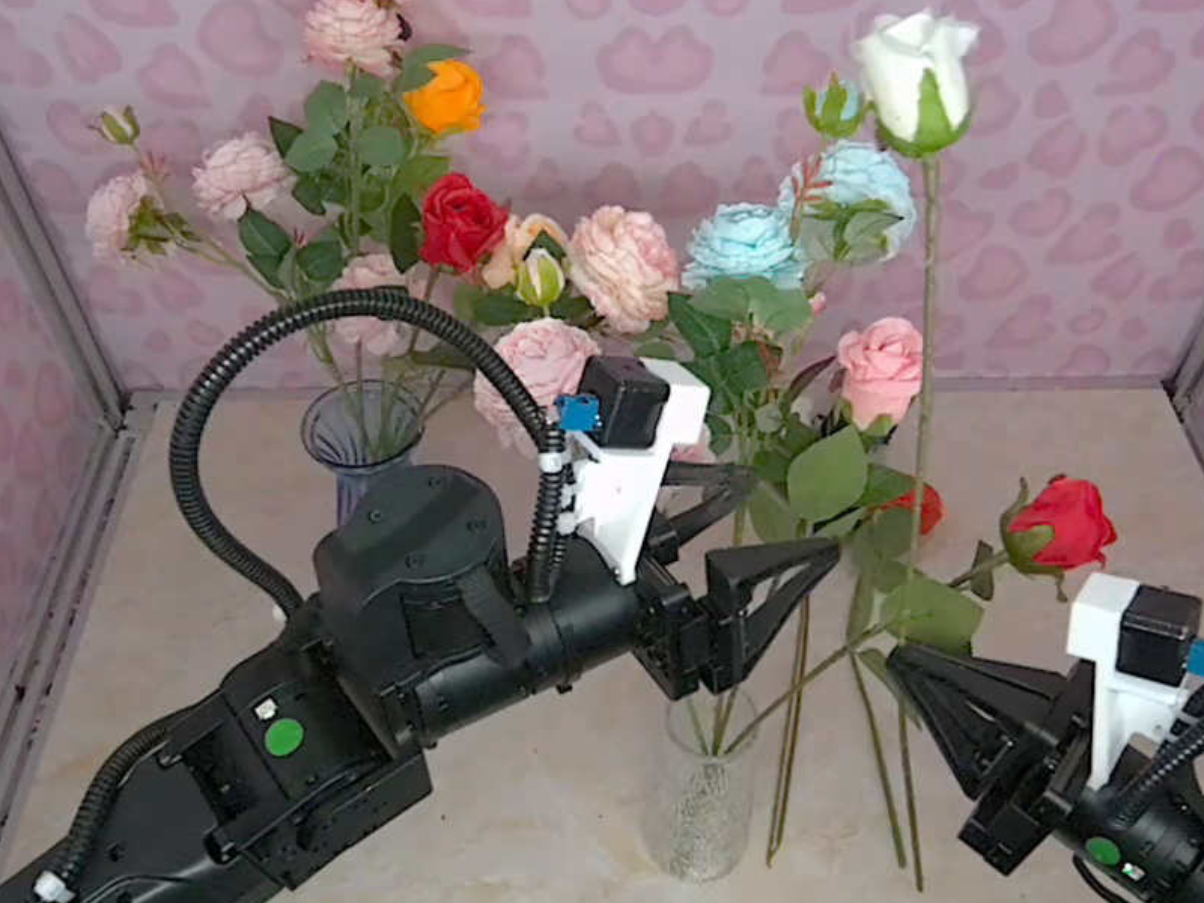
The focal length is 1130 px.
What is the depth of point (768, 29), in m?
0.970
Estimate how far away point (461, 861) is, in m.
0.903
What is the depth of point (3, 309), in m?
1.082
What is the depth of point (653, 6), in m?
0.952
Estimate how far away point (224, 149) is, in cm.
82.7
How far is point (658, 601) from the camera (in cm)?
46.5
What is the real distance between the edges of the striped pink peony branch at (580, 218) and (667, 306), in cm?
7.5
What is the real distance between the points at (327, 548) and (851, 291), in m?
0.883
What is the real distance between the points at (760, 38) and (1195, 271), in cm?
53.7
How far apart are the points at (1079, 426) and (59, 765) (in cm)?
106.8
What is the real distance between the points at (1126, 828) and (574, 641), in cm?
26.2
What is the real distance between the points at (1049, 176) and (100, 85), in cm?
87.7
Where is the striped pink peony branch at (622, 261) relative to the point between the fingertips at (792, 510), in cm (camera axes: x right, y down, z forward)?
-7.9, -14.8, 13.2
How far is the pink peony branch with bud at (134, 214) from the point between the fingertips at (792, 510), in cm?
58.3
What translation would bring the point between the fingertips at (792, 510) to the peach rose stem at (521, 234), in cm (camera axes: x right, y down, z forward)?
-14.2, -17.2, 16.6
